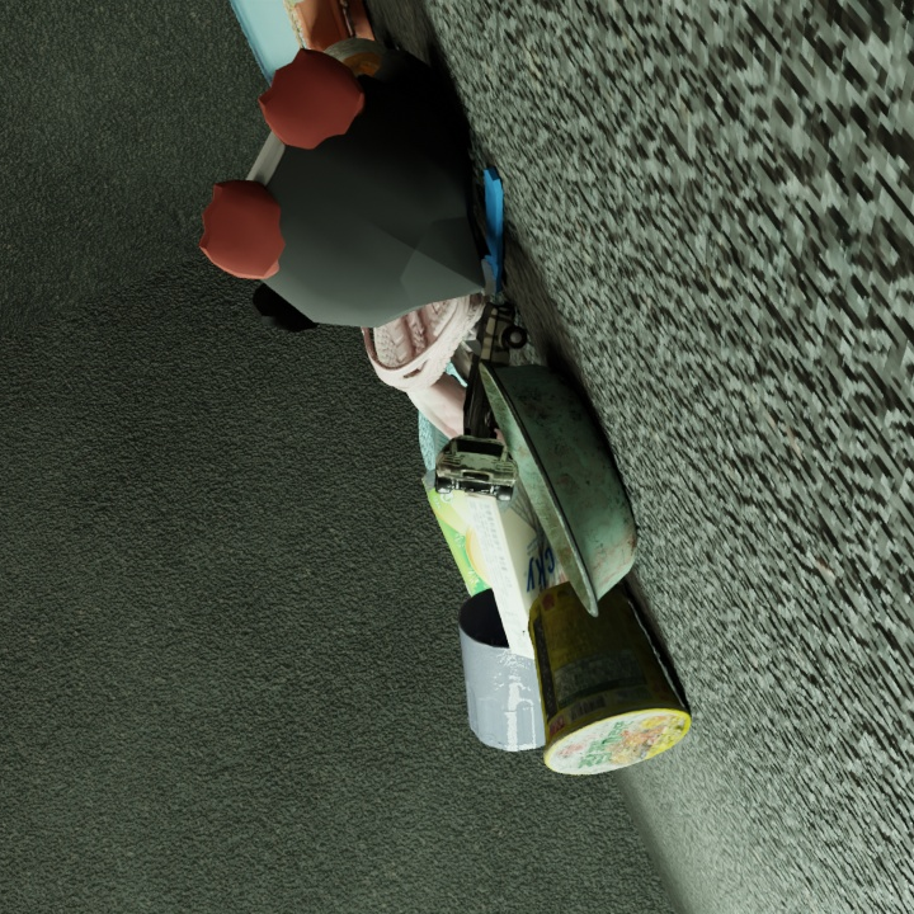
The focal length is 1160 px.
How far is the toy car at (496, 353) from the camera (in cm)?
73.5
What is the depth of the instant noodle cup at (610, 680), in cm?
77.8
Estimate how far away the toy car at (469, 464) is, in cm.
69.5
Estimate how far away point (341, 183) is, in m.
0.593
